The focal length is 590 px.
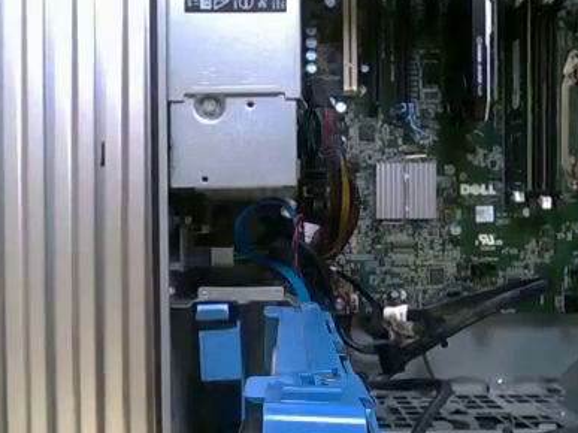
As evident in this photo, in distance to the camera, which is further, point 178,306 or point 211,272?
point 211,272

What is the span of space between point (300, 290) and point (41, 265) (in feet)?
0.737

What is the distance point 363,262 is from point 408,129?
4.03 inches

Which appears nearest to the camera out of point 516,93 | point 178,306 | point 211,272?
point 178,306

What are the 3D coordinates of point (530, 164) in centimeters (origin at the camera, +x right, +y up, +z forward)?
(17.1, 3.6, 42.9)

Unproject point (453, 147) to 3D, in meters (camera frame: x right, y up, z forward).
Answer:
(0.120, 0.050, 0.443)

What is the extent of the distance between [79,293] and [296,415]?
372 mm

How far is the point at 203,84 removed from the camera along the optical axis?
0.958 ft

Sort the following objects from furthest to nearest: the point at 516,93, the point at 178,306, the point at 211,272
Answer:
the point at 516,93 > the point at 211,272 > the point at 178,306

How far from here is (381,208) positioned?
433 millimetres

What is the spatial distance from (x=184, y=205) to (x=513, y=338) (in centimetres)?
28.3

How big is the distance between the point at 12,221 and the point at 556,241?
41.3 cm

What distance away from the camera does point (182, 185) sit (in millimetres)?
291

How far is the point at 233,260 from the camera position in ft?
1.178

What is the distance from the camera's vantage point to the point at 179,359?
0.320m

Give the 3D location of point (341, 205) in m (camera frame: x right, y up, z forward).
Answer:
(0.032, 0.006, 0.365)

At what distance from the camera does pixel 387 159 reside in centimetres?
44.0

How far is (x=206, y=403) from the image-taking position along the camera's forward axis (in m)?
0.391

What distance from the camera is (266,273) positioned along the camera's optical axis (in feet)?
1.181

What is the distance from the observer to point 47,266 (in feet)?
1.470

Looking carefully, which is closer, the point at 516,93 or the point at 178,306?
the point at 178,306

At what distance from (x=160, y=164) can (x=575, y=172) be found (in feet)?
1.023
